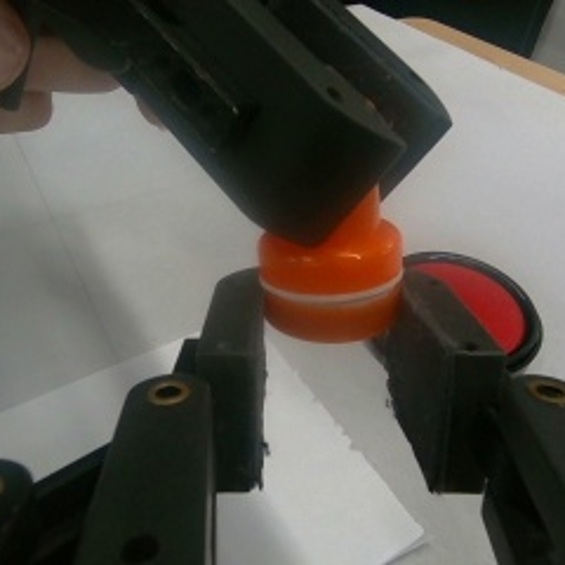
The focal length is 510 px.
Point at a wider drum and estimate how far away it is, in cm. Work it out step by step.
Pixel: (330, 288)
Edge pixels: (266, 307), (401, 252)
Size in pixels = √((401 - 266)² + (307 - 252)²) = 146 px
Actual size ≈ 2.4 cm
Distance from the camera = focal length · actual size / size in pixels = 510 · 2.4 / 146 = 8.4 cm
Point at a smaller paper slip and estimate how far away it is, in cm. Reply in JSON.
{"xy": [62, 424], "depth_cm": 17.4}
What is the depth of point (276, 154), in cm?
7.6
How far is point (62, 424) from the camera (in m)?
0.174
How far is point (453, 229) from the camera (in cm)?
26.6
